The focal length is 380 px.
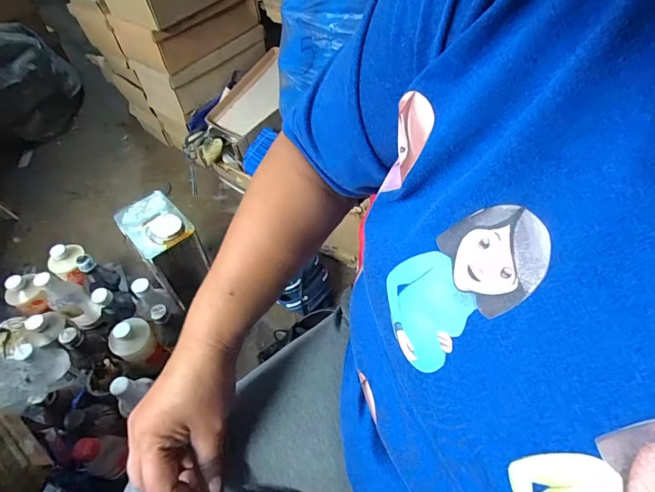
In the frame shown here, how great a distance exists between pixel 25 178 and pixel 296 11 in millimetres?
962

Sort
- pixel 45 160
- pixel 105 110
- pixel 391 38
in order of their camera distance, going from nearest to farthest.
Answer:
pixel 391 38 < pixel 45 160 < pixel 105 110

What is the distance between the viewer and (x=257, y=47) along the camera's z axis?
105.8 centimetres

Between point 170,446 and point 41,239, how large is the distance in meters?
0.975

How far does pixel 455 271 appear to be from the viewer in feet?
0.563

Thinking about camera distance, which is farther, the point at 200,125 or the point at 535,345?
the point at 200,125

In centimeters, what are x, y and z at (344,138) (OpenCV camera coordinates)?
(1.2, -7.7, 27.0)

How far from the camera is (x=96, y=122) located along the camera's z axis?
137.8cm

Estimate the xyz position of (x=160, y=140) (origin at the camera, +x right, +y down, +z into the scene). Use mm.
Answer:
(-537, -340, 1221)

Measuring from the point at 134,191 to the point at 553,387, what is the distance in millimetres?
1173

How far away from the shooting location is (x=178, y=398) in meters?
0.273

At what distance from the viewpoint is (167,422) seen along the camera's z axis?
0.878ft

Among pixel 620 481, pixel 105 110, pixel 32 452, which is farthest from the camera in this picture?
pixel 105 110

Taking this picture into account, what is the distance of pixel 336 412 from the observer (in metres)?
0.333

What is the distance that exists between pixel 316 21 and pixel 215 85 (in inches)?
18.36

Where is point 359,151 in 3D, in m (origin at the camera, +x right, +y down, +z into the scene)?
(0.023, -0.068, 0.269)

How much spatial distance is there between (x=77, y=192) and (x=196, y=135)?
1.387ft

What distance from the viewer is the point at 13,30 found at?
115.3 centimetres

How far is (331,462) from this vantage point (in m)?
0.323

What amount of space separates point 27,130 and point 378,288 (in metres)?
1.538

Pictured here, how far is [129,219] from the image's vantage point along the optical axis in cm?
75.1

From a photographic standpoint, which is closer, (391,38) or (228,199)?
(391,38)

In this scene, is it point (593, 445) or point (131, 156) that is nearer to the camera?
point (593, 445)
